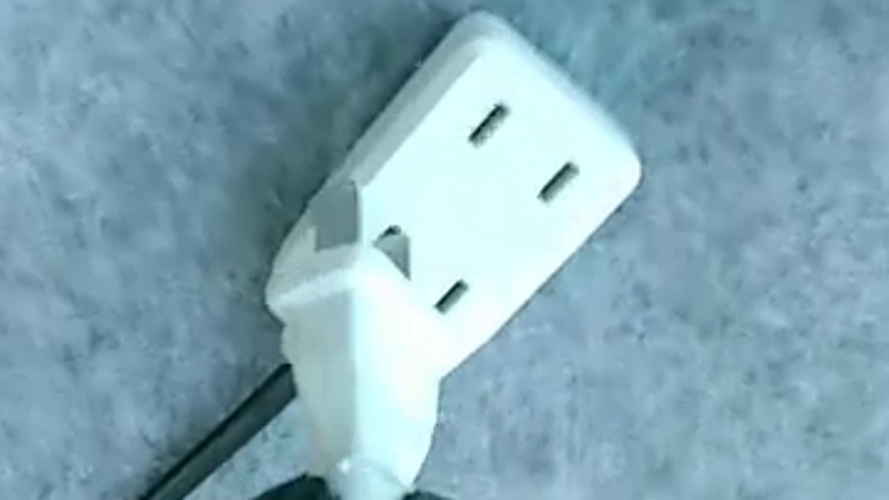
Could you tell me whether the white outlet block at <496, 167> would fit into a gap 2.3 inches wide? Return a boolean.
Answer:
true
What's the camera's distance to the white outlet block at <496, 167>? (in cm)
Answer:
roughly 14.4 centimeters
